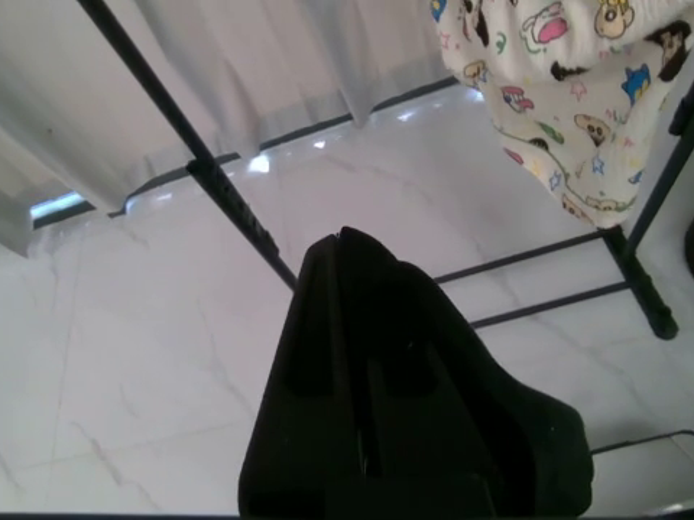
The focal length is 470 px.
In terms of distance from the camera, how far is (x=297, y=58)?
139.8 cm

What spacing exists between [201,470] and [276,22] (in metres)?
1.22

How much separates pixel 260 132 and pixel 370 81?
1.309ft

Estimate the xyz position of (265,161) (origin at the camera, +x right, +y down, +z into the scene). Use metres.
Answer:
(-0.284, -0.343, 1.614)

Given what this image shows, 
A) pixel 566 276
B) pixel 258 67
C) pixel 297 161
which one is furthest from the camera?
pixel 297 161

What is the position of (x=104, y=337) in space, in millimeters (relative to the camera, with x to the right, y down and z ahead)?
(-766, 246, 1417)

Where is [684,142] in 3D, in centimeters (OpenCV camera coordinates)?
(52.8, -18.6, 78.8)

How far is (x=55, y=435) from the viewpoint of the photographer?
4.246ft

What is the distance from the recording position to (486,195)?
1354 mm

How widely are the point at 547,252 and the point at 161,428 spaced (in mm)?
1119

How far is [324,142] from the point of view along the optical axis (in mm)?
1589

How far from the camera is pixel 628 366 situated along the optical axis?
3.536 ft

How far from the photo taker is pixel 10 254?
1683 mm

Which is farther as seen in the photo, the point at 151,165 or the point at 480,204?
the point at 151,165

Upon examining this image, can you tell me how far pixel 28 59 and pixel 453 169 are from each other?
123.0 centimetres

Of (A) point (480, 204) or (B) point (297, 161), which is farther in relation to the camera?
(B) point (297, 161)

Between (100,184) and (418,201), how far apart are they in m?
1.07

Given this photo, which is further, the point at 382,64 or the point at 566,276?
the point at 382,64

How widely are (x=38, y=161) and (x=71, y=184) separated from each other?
0.14 meters

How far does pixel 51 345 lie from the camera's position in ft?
4.74

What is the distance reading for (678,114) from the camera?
0.77 meters

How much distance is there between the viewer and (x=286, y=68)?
142.1cm

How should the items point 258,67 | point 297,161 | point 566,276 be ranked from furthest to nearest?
point 297,161 → point 258,67 → point 566,276
